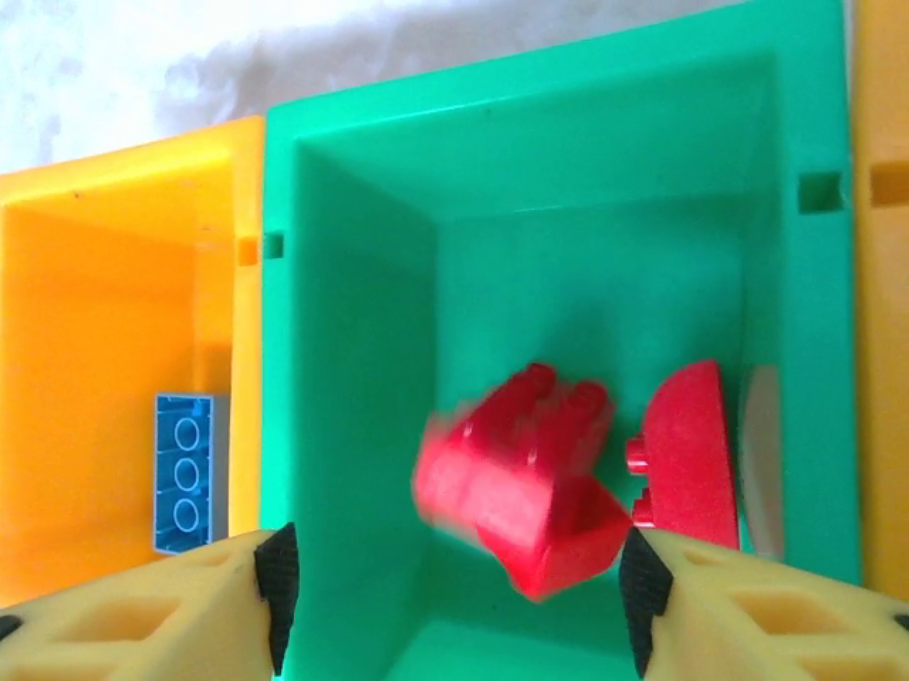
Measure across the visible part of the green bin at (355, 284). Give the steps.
True size ≈ 12.1 cm
Edges: (263, 350), (853, 336)
Apparent size = √((853 - 263)² + (350 - 336)²) = 590 px
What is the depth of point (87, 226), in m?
0.203
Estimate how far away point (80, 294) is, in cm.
20.3
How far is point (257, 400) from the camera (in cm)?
13.9
